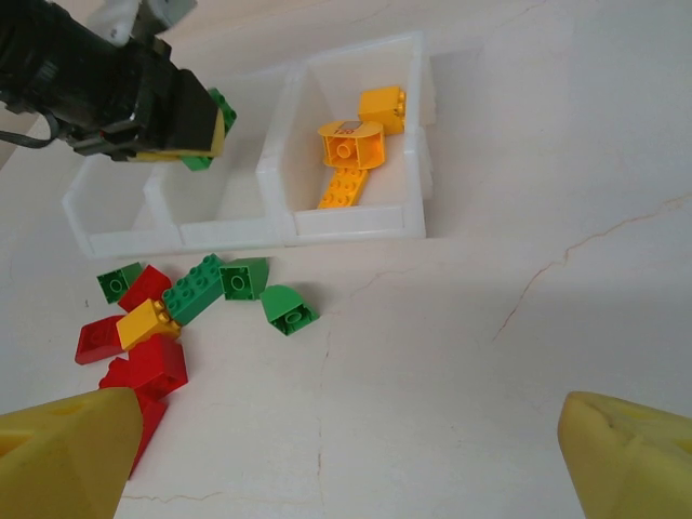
I want to know how far the spot at pixel (58, 25) is from the camera.
about 22.8 cm
I want to know how far the containers at (357, 222) is from the camera.
about 33.2 cm
I want to know how far the table at (454, 358) is from the camera.
about 29.3 cm
I want to know how far the spot at pixel (112, 35) is from the camera.
about 26.9 cm
I want to know how far the spot at pixel (383, 237) is from the camera.
about 33.1 cm
